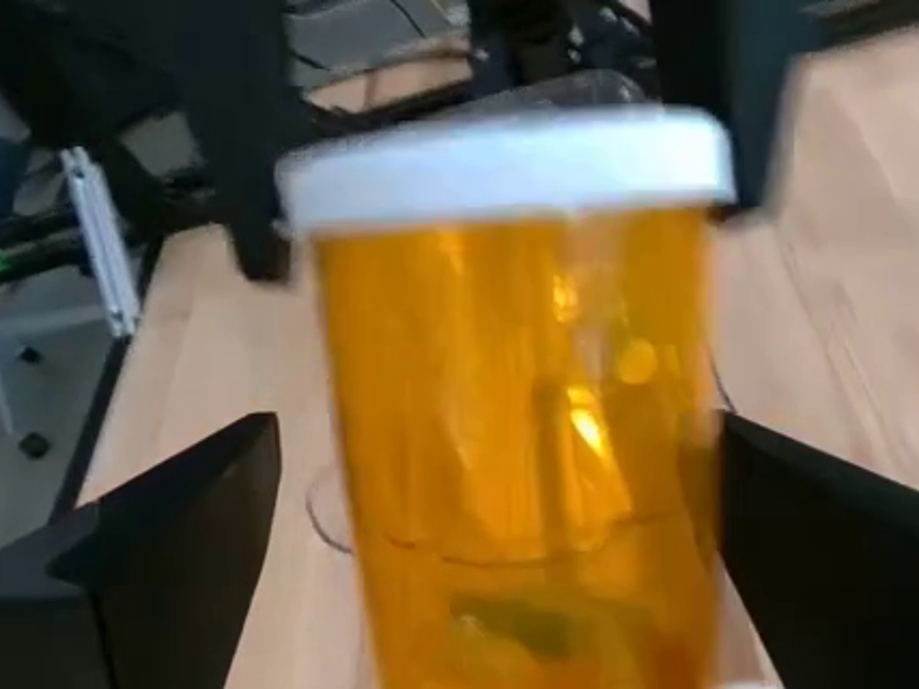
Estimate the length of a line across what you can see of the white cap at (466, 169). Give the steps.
True size ≈ 4.4 cm
Opposite edges: (281, 183), (727, 151)
Size in the image = sqrt((727 - 281)^2 + (183 - 151)^2) = 447 px
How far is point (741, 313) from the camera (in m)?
0.384
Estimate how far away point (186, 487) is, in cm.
7.7
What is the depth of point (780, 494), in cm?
8.3
